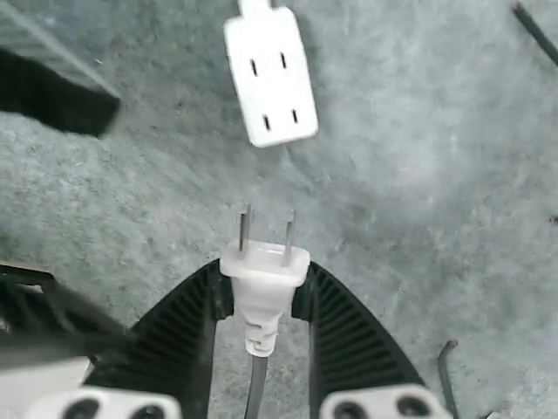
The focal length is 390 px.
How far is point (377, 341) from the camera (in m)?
0.095
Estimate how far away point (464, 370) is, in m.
0.251
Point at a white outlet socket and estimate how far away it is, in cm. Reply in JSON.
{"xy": [271, 83], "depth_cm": 16.0}
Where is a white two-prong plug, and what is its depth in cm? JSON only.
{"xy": [263, 263], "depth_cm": 12.7}
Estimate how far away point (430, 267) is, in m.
0.219
